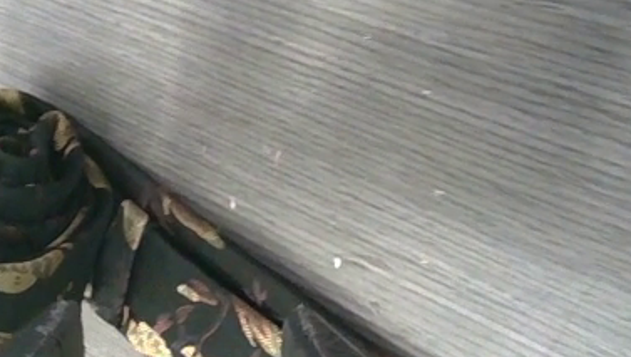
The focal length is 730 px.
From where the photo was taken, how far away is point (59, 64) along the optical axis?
0.726 ft

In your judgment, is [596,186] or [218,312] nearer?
[596,186]

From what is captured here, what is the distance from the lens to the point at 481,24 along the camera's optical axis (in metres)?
0.155

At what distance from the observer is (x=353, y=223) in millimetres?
188

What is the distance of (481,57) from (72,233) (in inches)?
4.51

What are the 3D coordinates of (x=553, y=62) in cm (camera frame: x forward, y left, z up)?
(15.1, -4.5, 2.2)

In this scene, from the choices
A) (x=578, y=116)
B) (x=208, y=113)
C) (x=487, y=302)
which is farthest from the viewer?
(x=208, y=113)

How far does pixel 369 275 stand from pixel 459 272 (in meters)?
0.024

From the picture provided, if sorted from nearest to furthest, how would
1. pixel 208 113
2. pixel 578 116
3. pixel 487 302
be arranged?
pixel 578 116, pixel 487 302, pixel 208 113

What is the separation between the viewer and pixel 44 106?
22.7 centimetres

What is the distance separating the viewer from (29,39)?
0.736 ft

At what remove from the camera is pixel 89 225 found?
7.89 inches

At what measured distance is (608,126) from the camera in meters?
0.150

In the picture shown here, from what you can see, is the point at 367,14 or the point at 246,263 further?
the point at 246,263

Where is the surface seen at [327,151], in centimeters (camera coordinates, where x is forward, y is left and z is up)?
(18.4, -0.2, 0.6)

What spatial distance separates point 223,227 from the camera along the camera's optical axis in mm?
212

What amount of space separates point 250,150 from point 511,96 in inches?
2.73

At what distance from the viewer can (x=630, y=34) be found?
0.468ft

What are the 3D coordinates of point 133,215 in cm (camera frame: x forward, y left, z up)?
(21.4, 5.5, -1.1)

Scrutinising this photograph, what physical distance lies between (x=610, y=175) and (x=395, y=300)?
61 millimetres

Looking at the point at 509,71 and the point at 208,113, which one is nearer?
the point at 509,71

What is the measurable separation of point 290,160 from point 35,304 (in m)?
0.079

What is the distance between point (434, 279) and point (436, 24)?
61 mm
